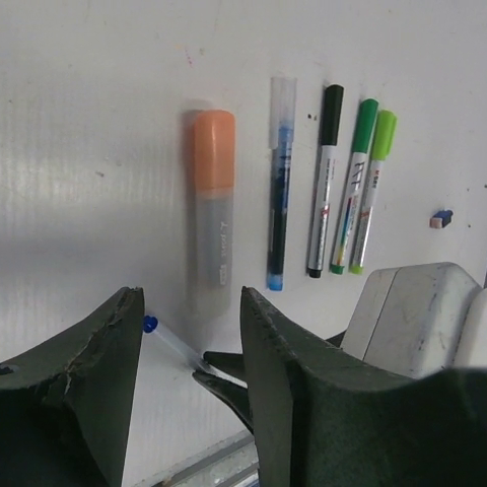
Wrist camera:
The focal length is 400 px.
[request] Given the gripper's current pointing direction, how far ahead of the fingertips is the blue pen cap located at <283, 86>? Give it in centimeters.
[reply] 15.9 cm
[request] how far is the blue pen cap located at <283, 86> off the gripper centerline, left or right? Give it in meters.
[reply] 0.057 m right
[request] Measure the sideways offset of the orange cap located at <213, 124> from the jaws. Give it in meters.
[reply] 0.011 m right
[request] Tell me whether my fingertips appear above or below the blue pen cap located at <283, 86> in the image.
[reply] below
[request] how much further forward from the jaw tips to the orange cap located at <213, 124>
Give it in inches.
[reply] 3.8 in
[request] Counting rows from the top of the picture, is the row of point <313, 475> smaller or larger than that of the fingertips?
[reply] larger
